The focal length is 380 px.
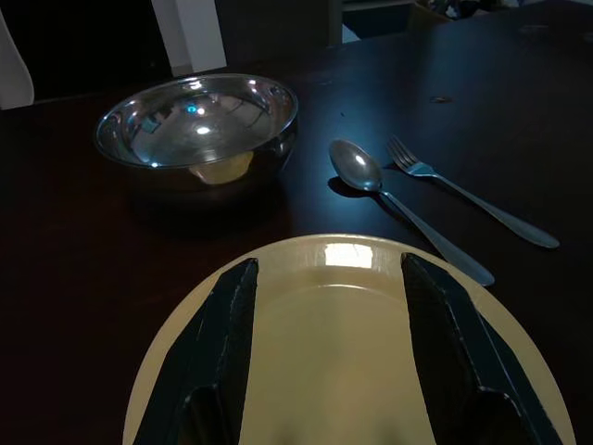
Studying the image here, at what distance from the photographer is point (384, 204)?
32.1 cm

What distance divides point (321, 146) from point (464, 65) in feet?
0.975

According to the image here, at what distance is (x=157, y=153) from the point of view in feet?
1.084

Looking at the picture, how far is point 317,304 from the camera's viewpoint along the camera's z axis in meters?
0.246

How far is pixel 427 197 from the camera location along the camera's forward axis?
1.063ft

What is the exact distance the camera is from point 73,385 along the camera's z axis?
216 millimetres

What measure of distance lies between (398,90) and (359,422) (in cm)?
42.0

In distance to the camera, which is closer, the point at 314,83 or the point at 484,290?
the point at 484,290

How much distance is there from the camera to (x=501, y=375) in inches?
2.60

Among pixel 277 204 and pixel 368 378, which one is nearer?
pixel 368 378

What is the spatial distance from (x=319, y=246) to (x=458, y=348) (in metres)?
0.197

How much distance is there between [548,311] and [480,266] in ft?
0.154

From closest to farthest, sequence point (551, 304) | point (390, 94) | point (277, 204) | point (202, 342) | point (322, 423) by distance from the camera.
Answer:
point (202, 342)
point (322, 423)
point (551, 304)
point (277, 204)
point (390, 94)

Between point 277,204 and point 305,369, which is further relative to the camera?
point 277,204

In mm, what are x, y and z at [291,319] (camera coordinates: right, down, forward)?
(-5, 62, 239)

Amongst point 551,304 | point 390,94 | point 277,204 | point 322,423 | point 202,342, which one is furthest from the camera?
point 390,94

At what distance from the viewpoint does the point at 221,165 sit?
0.271m

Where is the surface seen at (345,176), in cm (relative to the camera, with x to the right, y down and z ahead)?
(4.0, -3.9, 33.3)

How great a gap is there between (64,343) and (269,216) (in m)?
0.168

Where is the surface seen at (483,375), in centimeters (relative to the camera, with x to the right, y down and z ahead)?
(3.2, 2.7, 6.6)

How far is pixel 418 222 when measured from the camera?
0.296 meters

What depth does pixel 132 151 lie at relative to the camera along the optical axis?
1.036 feet

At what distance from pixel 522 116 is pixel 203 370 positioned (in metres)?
0.461
